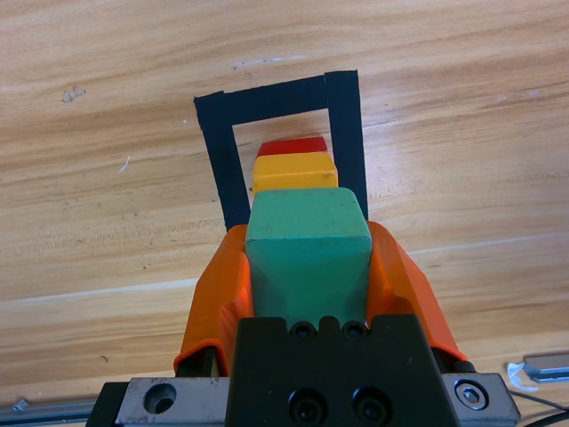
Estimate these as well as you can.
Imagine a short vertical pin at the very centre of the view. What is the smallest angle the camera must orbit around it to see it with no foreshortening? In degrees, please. 67 deg
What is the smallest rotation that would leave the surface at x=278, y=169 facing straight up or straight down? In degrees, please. 83 deg
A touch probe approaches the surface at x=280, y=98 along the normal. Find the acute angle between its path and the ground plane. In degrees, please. 90 deg
